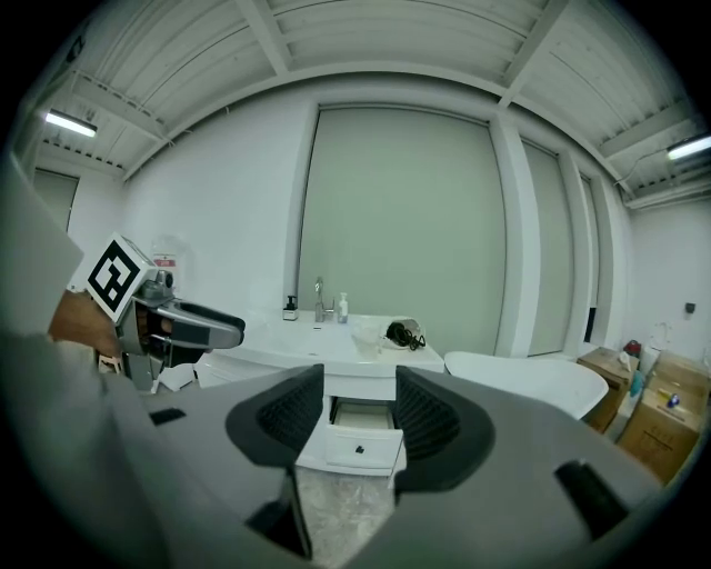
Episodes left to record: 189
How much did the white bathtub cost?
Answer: The photo can't tell me what the bathtub cost.
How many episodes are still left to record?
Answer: 189 episodes
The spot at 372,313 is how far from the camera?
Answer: It's 1152 millimeters away.
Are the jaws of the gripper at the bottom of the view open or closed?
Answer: The gripper is open, with a gap between its two jaws.
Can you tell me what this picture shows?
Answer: It's a fisheye view past a gripper's jaws of a white room with a sink, an open drawer, a bathtub, cardboard boxes and, on the left, a hand holding another device with a black-and-white marker.
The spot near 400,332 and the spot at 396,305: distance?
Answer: Around 455 millimeters.
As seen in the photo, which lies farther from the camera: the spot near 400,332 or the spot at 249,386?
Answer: the spot near 400,332
